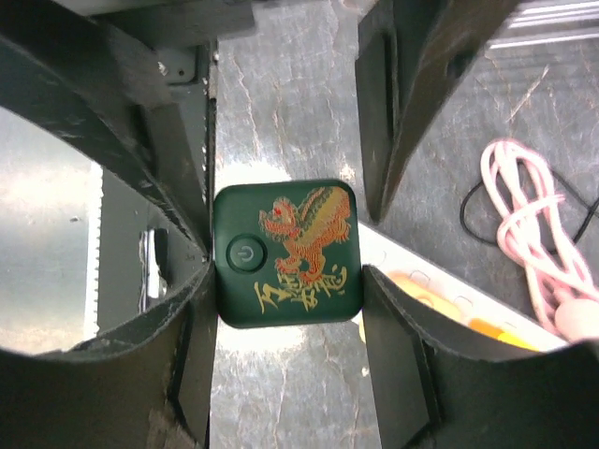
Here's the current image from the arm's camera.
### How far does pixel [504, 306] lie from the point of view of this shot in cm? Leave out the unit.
30.7

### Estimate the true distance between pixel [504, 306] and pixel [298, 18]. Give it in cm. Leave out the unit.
34.8

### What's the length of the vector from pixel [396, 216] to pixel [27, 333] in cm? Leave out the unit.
40.0

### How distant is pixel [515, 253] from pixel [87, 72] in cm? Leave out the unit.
34.8

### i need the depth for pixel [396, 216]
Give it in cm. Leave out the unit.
35.4

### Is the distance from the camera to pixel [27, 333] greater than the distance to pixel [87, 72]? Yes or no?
yes

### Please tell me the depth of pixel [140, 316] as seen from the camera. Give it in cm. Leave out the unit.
9.6

